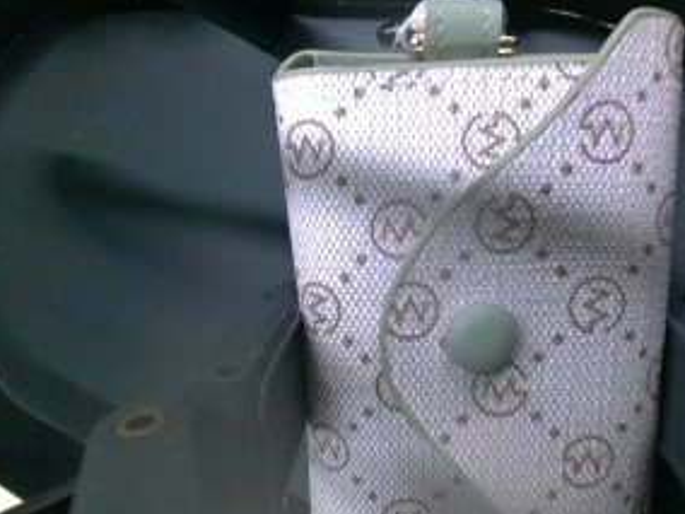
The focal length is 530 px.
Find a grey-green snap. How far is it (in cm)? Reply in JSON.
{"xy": [483, 329], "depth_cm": 7.6}
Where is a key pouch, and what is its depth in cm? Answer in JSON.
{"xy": [478, 170], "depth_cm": 7.3}
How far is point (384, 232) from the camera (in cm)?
7.6
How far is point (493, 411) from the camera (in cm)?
8.0
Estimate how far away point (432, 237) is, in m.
0.075
